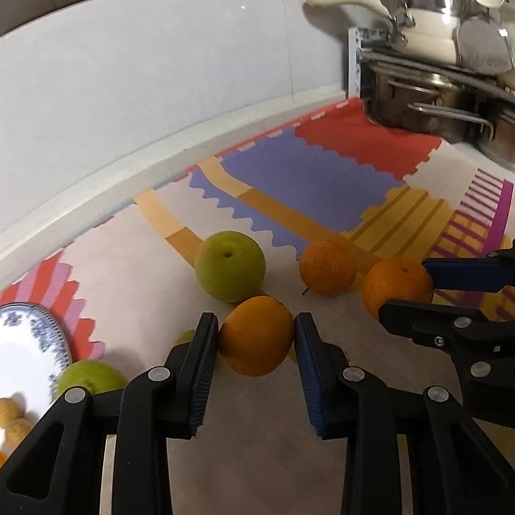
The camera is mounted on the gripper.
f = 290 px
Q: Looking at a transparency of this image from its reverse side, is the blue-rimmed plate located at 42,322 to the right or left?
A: right
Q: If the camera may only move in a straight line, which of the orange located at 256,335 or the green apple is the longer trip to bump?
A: the green apple
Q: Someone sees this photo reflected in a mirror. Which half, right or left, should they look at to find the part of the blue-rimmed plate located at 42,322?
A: right
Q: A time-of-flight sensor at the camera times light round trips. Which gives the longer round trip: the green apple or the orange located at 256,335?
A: the green apple
